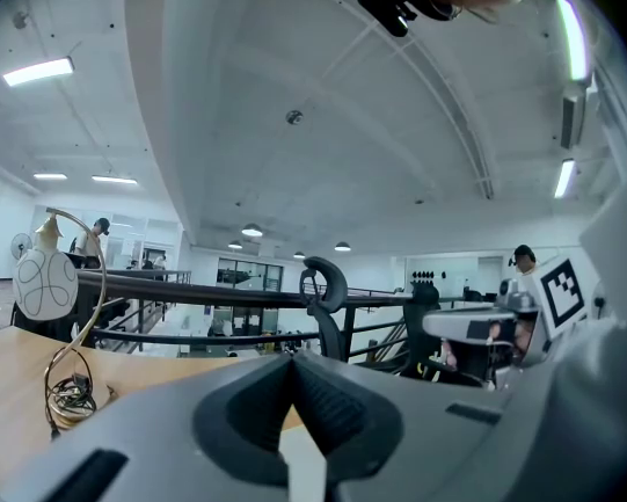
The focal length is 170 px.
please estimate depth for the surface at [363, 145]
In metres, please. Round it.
approx. 2.9 m

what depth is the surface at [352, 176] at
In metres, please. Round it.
approx. 3.7 m

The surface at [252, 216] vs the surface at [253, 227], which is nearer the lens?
the surface at [253, 227]

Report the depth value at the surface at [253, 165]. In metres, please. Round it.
approx. 3.3 m

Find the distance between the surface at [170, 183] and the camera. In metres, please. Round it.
approx. 1.8 m

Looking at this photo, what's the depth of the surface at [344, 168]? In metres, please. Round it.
approx. 3.5 m

